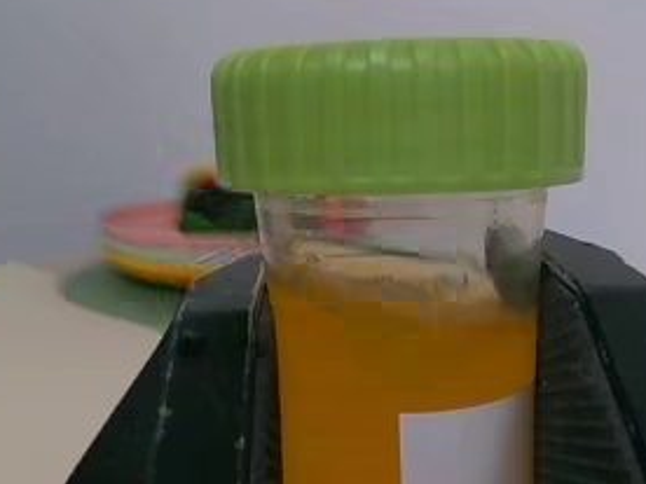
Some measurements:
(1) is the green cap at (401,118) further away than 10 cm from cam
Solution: No
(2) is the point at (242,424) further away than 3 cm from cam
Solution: Yes
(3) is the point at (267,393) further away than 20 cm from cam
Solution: No
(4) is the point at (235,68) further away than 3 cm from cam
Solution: Yes
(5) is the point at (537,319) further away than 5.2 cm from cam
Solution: Yes
